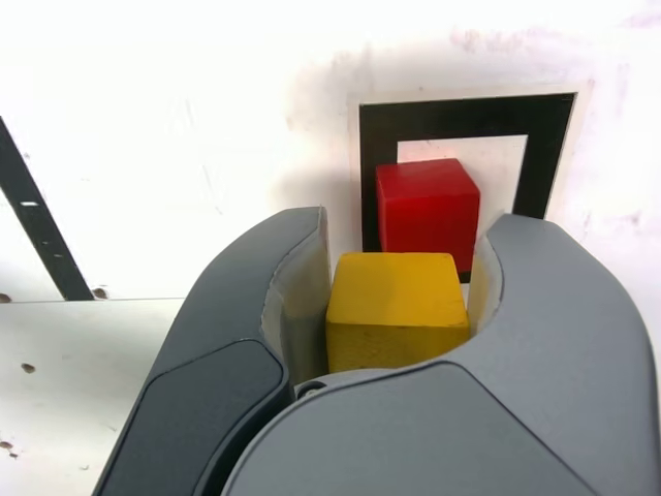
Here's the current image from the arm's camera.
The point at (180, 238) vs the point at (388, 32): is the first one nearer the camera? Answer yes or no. No.
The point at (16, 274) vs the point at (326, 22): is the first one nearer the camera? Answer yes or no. No.
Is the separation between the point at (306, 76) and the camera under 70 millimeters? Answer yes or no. No.
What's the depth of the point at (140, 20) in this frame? 168 millimeters.
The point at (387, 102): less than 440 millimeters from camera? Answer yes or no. Yes.
